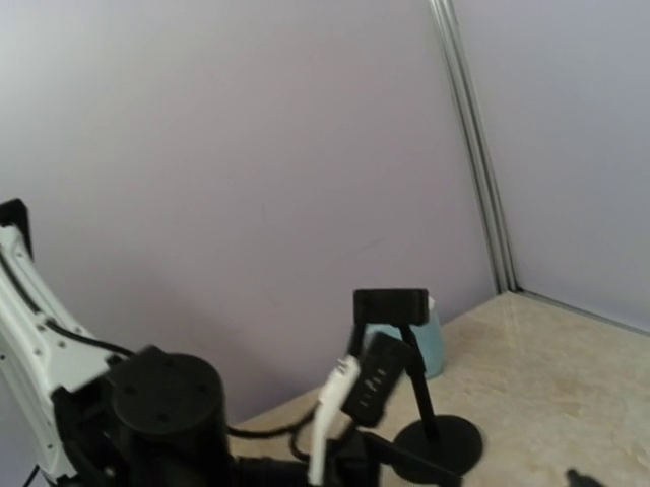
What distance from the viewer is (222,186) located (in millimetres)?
776

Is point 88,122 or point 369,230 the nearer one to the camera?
point 88,122

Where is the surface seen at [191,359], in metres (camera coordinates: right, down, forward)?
(-0.069, 0.062, 0.272)

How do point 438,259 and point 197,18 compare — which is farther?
point 438,259

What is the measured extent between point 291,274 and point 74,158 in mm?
378

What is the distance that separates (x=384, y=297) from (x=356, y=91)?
444 mm

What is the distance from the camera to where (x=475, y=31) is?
2.722ft

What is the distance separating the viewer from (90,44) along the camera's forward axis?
0.68m

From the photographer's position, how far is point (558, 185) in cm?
78.9

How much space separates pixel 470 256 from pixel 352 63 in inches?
16.56

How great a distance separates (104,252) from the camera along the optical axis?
72.5 centimetres

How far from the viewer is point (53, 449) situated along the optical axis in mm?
479

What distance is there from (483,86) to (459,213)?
0.770ft

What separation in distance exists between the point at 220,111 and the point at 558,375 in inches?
24.20

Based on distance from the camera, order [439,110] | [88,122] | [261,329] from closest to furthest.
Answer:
[88,122], [261,329], [439,110]

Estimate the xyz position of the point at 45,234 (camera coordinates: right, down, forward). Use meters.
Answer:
(-0.394, -0.013, 0.691)

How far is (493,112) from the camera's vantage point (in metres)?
0.87

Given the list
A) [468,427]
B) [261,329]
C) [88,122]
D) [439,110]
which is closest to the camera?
[468,427]

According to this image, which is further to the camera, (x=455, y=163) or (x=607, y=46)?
(x=455, y=163)

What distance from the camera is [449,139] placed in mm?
913

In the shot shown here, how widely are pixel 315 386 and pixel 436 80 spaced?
1.897ft

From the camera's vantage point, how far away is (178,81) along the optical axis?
28.69 inches

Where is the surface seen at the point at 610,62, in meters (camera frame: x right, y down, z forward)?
(0.386, -0.241, 0.613)
